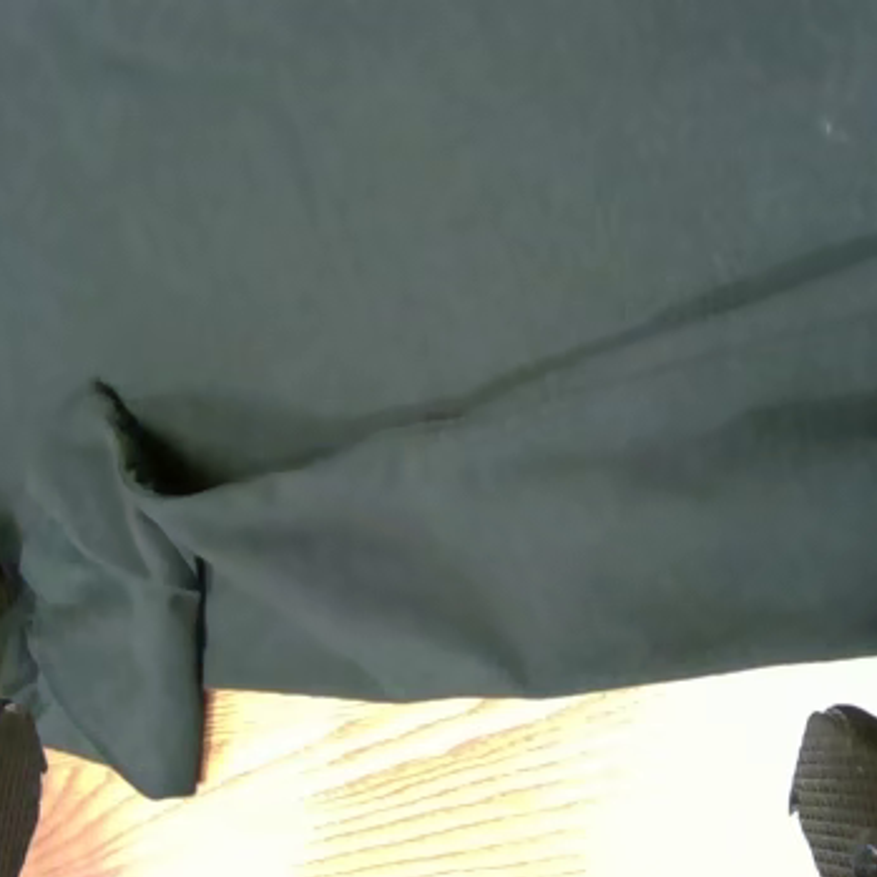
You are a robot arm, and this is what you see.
> Operator check: the black fabric at (511, 348) left or right of TCP?
Hmm, right.
> Determine the axial distance between the fingertips and the black fabric at (511, 348). No need to be exact.
188 mm forward.
